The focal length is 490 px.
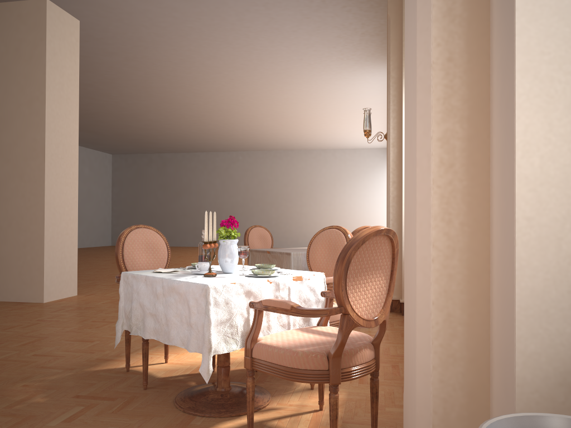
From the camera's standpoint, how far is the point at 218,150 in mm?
20442

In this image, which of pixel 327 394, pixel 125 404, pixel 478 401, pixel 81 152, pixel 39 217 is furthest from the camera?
pixel 81 152

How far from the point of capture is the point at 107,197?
70.2 feet

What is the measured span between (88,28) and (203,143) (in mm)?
10881

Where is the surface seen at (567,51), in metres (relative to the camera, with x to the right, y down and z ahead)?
(0.48, -0.29, 0.84)

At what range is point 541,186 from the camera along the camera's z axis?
2.78 feet

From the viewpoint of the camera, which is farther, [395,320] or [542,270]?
[395,320]

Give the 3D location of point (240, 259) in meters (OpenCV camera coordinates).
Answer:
(-1.21, 1.07, 13.17)

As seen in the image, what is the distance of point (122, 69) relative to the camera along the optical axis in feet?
32.2

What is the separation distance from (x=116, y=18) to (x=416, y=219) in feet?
24.6

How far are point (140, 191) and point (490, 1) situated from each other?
846 inches

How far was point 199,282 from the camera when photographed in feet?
7.15

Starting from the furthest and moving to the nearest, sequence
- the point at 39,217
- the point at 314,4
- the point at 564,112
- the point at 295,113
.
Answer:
the point at 295,113, the point at 314,4, the point at 39,217, the point at 564,112

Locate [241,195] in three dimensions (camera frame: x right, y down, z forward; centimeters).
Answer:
(-185, -100, 2058)

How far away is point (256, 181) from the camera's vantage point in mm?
20464

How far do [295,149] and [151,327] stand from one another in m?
17.8

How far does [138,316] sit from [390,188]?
350cm

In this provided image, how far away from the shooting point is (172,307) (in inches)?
89.9

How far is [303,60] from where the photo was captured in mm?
9199

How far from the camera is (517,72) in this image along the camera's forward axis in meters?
0.86

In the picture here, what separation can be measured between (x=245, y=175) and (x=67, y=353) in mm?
17226

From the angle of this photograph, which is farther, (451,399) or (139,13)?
(139,13)
